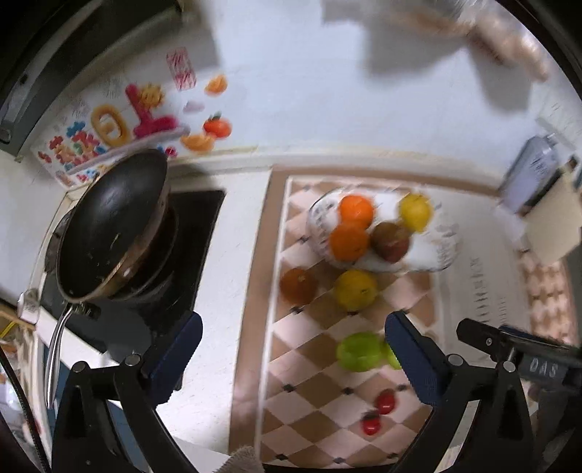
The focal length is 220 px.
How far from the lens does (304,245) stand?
0.38 metres

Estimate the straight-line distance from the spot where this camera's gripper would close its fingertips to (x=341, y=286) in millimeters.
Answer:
178

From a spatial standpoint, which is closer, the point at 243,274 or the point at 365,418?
the point at 365,418

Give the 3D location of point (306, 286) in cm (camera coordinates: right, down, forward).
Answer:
(1.7, 5.2, 29.6)

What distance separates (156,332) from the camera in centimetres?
32.2

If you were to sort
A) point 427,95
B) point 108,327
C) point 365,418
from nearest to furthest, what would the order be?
point 365,418 < point 427,95 < point 108,327

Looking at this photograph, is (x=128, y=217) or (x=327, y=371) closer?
(x=327, y=371)

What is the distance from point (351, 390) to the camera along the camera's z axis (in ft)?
0.87

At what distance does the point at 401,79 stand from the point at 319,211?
284 millimetres

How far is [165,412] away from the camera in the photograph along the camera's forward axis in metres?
0.26

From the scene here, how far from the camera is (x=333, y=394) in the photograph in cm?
26.6

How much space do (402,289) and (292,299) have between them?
17.9cm

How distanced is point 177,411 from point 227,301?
22.2 centimetres

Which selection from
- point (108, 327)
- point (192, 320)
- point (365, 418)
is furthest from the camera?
point (108, 327)

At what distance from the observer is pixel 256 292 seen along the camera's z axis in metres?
0.35

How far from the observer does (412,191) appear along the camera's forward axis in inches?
16.39

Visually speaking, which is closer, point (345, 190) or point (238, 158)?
point (345, 190)

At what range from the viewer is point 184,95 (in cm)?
31.4

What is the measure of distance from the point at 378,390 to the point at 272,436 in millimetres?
169

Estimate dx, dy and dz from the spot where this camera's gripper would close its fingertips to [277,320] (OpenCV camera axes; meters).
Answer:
(-0.024, 0.075, 0.195)

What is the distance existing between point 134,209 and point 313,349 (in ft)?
1.41

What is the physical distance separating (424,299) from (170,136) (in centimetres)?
60.0

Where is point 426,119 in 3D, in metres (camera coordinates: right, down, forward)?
(0.256, -0.245, 0.322)

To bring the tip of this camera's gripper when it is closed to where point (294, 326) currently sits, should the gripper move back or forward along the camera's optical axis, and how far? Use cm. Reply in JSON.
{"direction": "forward", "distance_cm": 18.9}

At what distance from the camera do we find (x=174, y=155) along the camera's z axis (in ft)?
1.50

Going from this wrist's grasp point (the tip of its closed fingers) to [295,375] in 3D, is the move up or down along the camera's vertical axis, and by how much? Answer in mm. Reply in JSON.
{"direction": "down", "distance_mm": 150}

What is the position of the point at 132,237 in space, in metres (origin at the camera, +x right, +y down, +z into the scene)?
(-0.315, -0.019, 0.356)
